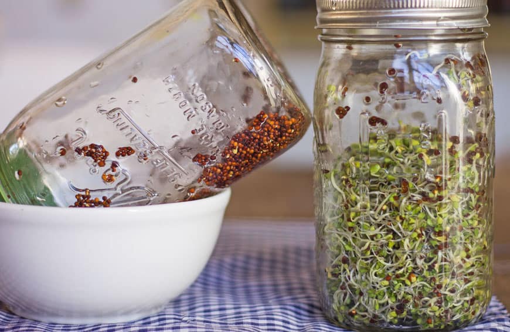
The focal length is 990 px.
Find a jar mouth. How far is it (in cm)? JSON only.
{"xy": [400, 34], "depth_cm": 50.6}
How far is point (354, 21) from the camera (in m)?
0.51
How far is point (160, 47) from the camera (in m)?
0.54
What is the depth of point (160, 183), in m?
0.54
